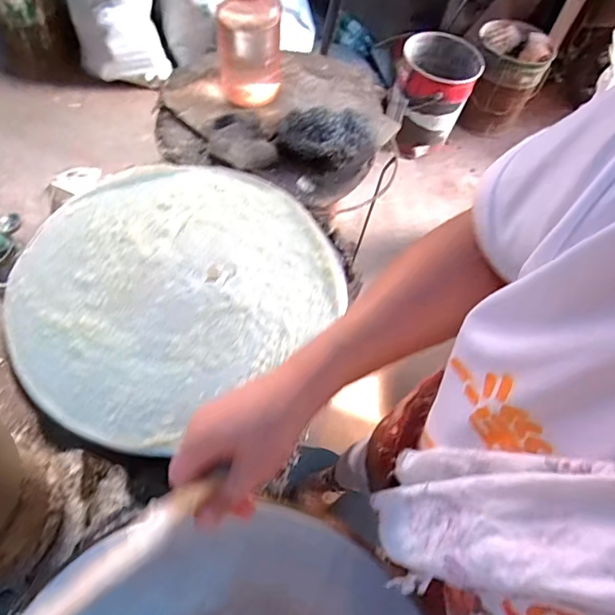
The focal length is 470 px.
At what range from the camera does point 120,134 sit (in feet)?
5.76

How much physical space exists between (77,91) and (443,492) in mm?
2133

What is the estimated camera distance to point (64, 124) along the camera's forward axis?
5.830 feet

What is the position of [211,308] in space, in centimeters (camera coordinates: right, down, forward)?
(-10.7, 0.1, 51.7)

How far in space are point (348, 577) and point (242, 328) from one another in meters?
0.26

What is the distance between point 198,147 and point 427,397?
546mm

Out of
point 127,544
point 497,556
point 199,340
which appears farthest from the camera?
point 199,340

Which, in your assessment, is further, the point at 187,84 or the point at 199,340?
the point at 187,84

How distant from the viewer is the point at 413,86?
173.3 cm

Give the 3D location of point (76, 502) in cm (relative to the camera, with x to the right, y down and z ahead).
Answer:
(-48.4, 41.0, 94.8)

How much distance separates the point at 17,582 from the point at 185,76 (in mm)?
989

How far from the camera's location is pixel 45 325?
487 millimetres

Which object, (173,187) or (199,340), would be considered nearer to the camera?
(199,340)

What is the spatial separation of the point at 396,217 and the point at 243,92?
912mm

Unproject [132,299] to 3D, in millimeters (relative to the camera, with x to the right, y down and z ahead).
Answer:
(-194, -8, 511)

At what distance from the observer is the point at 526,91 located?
6.523ft

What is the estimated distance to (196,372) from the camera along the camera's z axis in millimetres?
481

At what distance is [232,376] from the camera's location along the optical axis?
1.589 ft

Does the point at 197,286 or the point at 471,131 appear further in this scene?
the point at 471,131

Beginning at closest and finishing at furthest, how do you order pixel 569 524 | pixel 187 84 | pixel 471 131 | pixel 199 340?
pixel 569 524 < pixel 199 340 < pixel 187 84 < pixel 471 131

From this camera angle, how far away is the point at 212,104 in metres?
0.86

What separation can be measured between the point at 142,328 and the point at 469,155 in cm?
183.1

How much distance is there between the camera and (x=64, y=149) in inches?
67.40
